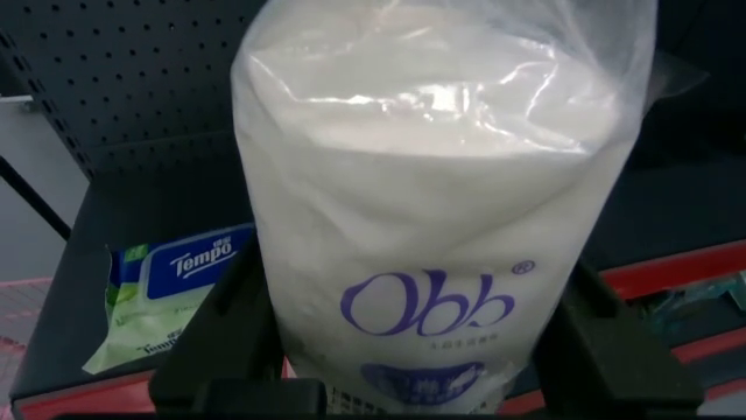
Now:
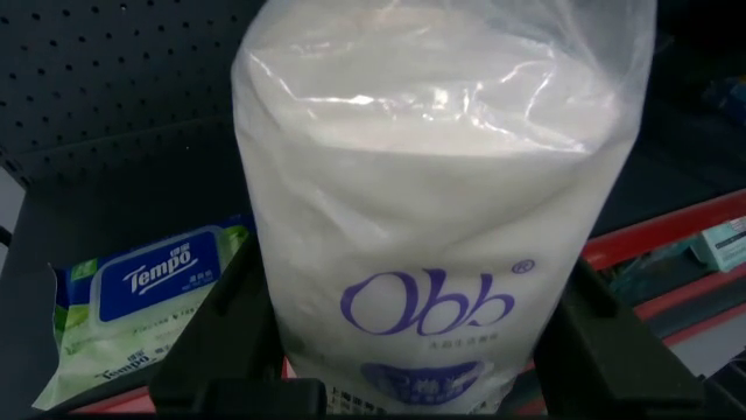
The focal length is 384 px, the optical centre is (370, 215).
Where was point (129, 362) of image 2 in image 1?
[168, 339]
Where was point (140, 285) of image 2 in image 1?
[184, 270]
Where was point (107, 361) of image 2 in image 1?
[150, 335]
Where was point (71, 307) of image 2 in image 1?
[123, 284]
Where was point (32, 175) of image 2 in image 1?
[97, 168]
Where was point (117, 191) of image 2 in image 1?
[168, 188]
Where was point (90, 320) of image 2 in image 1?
[138, 297]
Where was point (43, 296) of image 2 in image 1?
[97, 275]
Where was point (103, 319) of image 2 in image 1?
[150, 296]
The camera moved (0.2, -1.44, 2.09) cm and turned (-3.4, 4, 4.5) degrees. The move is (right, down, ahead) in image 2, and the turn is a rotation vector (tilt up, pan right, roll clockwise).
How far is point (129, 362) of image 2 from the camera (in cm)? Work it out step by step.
In image 1: (168, 339)
Lens distortion: small
With the camera's turn undone = (168, 339) rotated by (3.4, -4, -4.5) degrees = (147, 335)
Parallax in y = 335 - 362 = -27 px
Pixels from centre = 335 - 215 = 120 px
Depth = (focal length × move down - pixels from centre × move ahead) / parallax = (384 × (-1.44) - 120 × 2.09) / (-27) = (-552.96 - 250.8) / (-27) = -803.76 / (-27) = 29.8 cm
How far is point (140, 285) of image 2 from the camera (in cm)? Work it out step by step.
In image 1: (184, 270)
Lens distortion: small
With the camera's turn undone = (184, 270) rotated by (3.4, -4, -4.5) degrees = (156, 264)
Parallax in y = 264 - 285 = -21 px
Pixels from centre = 264 - 215 = 49 px
Depth = (focal length × move down - pixels from centre × move ahead) / parallax = (384 × (-1.44) - 49 × 2.09) / (-21) = (-552.96 - 102.41) / (-21) = -655.37 / (-21) = 31.2 cm
